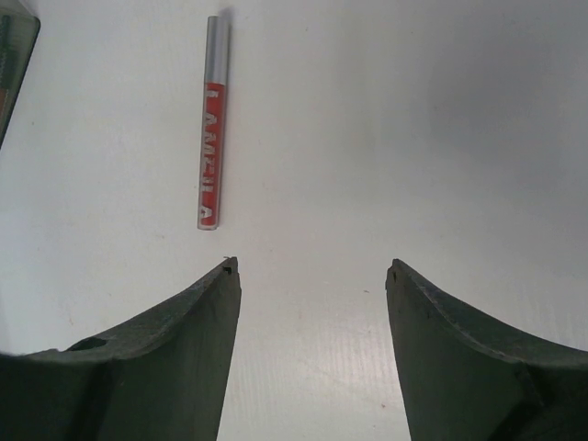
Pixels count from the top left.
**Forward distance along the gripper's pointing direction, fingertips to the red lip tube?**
Depth-wise, along the approach, the red lip tube lies in front of the fingers by 0.162 m.

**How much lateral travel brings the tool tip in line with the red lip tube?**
The lateral shift required before the jaws line up with the red lip tube is 0.060 m left.

